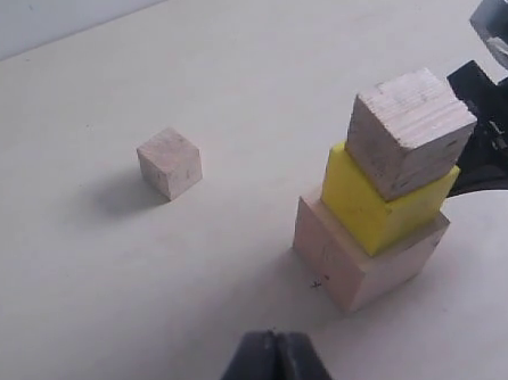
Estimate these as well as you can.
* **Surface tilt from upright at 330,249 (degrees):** 1
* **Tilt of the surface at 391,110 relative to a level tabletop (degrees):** 1
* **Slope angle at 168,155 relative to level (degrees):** 2
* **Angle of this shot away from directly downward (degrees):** 35
